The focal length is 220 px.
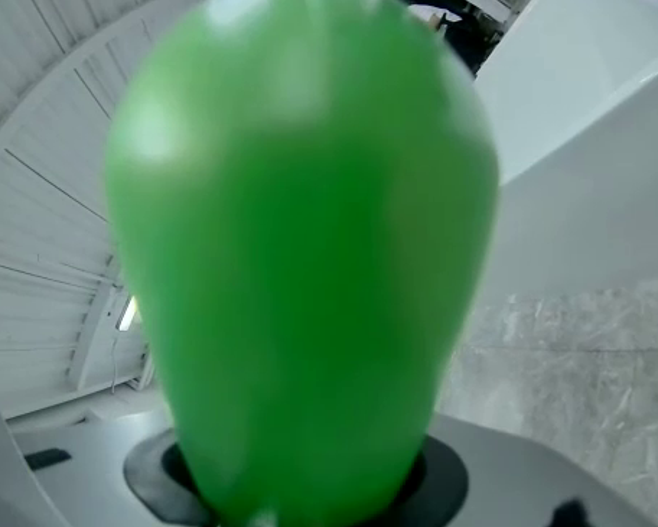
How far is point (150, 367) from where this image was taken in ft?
8.196

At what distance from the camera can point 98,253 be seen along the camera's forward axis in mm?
1548

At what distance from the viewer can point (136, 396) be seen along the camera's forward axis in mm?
2155

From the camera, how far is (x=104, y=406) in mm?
1517

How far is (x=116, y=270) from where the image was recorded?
1.719 meters
